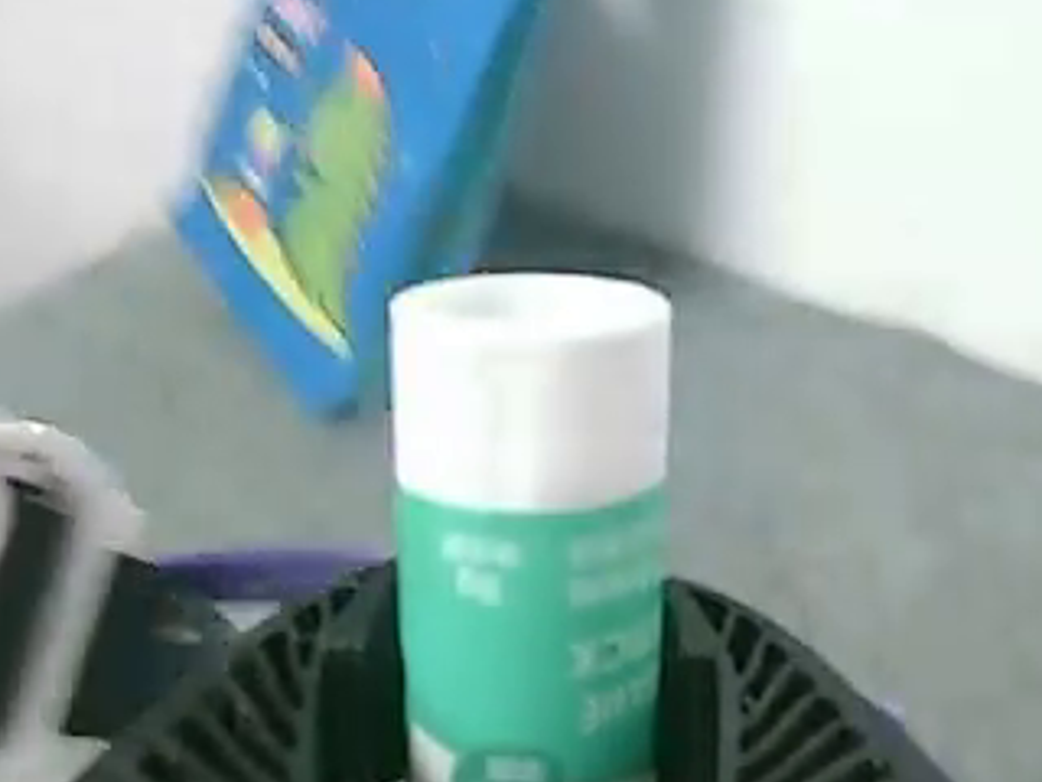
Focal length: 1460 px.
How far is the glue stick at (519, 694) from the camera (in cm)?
11.2
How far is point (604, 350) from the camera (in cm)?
10.5
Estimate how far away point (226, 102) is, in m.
0.71
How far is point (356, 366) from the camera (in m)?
0.59
